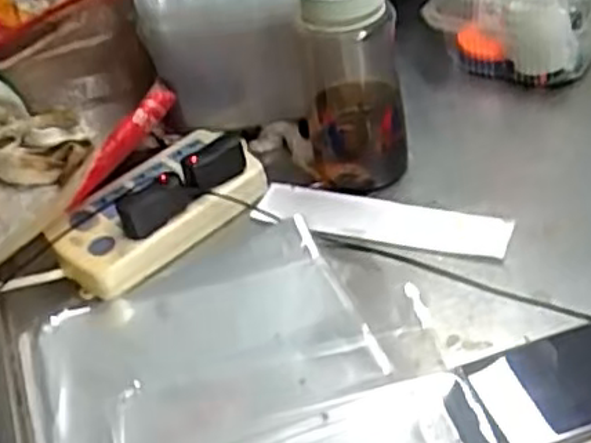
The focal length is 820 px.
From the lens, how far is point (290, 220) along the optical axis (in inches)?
27.13

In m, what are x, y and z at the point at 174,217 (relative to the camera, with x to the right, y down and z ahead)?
(-0.102, -0.004, 0.695)

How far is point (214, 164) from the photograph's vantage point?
71.4 centimetres

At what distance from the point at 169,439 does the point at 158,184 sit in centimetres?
21.8

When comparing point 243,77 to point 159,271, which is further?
point 243,77

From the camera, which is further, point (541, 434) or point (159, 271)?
point (159, 271)

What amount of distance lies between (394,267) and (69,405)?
0.264 meters

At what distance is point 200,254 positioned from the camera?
698mm

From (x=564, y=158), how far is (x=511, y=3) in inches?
6.30

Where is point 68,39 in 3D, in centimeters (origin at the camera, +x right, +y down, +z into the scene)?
(-23.6, -19.0, 85.8)

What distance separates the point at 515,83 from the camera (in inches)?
32.14

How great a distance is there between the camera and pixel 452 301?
2.011ft

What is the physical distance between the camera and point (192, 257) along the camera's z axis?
69.9 centimetres

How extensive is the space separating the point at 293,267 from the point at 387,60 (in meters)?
0.197

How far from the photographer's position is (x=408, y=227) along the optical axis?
27.01 inches

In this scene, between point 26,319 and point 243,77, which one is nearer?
point 26,319

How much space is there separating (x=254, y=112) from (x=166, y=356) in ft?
0.978

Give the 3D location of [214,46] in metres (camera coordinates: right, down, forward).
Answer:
(-0.077, -0.168, 0.784)

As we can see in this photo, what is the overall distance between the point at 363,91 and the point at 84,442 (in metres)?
0.369

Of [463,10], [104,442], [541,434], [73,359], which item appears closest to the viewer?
[541,434]

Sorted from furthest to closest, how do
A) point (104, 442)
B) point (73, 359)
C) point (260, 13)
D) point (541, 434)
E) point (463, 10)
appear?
point (463, 10)
point (260, 13)
point (73, 359)
point (104, 442)
point (541, 434)

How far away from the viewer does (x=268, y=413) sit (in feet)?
1.812

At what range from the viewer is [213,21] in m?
0.747
